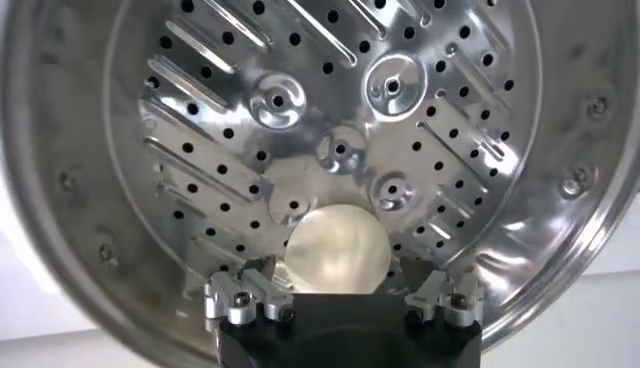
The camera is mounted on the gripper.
Range to the spot at [618, 81] in inches? roughly 6.7 inches
Range to the spot at [265, 198] in inches? roughly 9.0 inches
Range to the spot at [495, 209] in inches? roughly 10.2 inches
Range to the spot at [372, 89] in inches? roughly 8.1 inches
Range to the spot at [277, 105] in inches? roughly 8.0 inches
Range to the spot at [89, 201] in inches? roughly 6.8 inches
Give an estimate of the distance between the spot at [89, 201] and the spot at [553, 126]. In inches, please. roughly 11.1 inches
Where along the depth axis is the spot at [553, 126], counting from the camera in inches? roughly 8.6 inches
